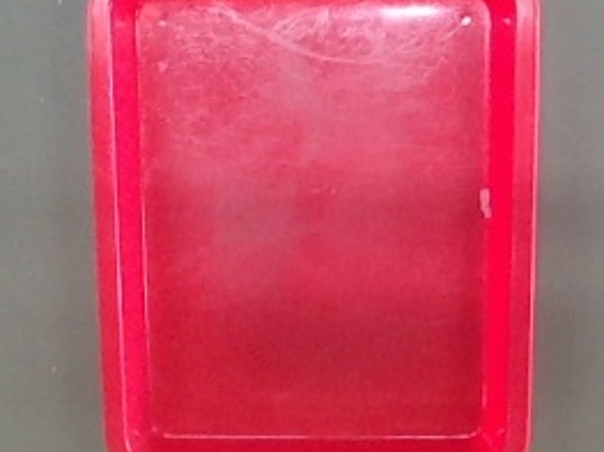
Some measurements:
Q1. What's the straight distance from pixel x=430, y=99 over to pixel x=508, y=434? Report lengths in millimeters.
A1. 216 millimeters

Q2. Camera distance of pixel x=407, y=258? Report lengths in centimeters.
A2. 56.5 centimeters

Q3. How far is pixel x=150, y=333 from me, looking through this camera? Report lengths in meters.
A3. 0.582 meters

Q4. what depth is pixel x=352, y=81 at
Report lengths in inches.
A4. 21.5 inches

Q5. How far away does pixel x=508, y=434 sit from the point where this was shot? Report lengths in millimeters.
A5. 565 millimeters

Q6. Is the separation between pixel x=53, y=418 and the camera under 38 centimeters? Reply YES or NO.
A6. NO

